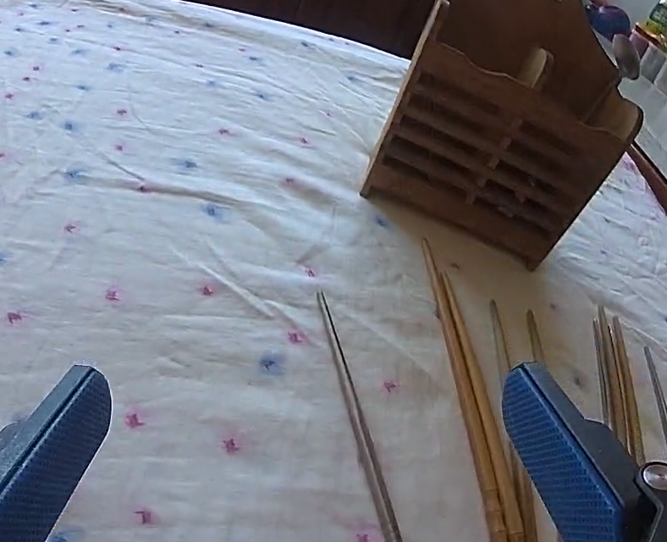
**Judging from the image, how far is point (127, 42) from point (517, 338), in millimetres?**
about 380 millimetres

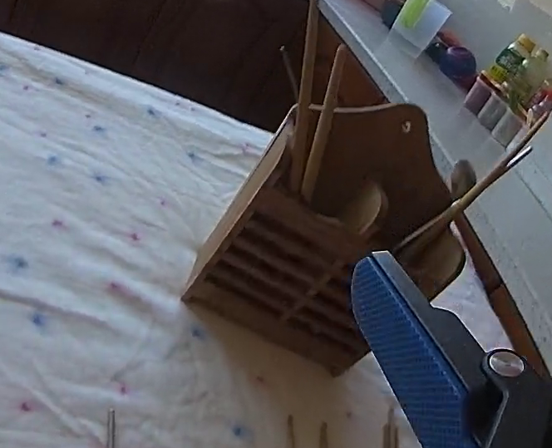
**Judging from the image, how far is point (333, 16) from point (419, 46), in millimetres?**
about 273 millimetres

